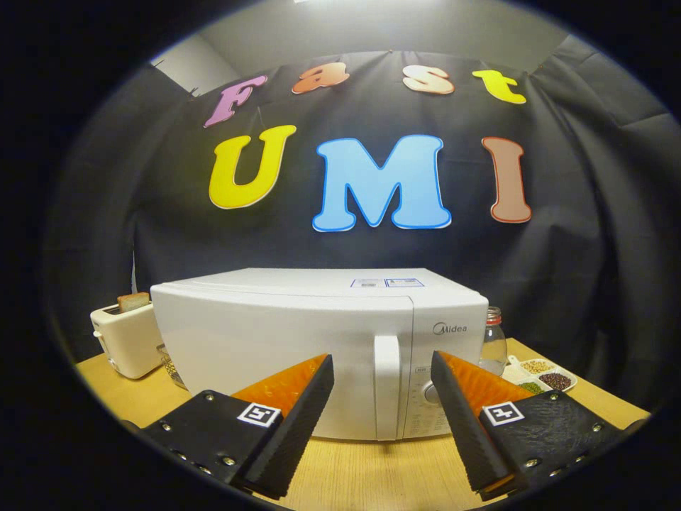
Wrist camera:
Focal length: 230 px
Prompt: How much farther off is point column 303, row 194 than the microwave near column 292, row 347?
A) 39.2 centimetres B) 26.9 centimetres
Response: A) 39.2 centimetres

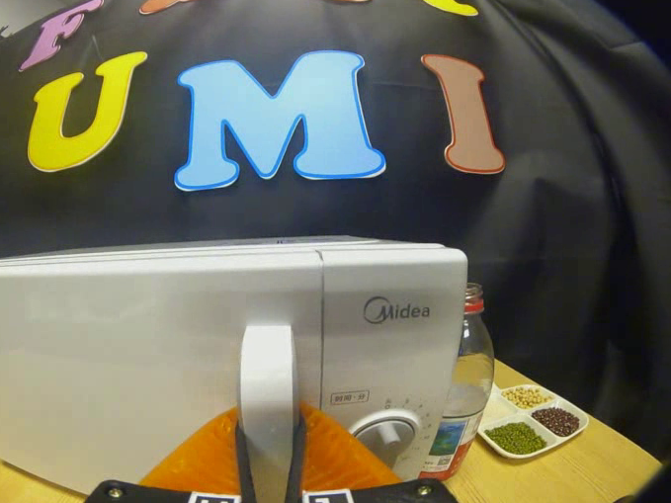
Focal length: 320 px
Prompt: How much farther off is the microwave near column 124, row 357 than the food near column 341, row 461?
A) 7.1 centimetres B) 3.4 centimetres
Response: B) 3.4 centimetres

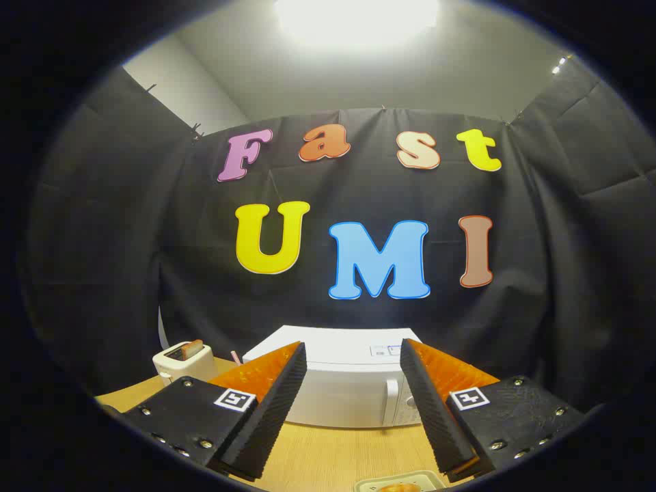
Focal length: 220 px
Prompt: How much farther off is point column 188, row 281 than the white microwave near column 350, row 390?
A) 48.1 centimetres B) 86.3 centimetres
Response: A) 48.1 centimetres

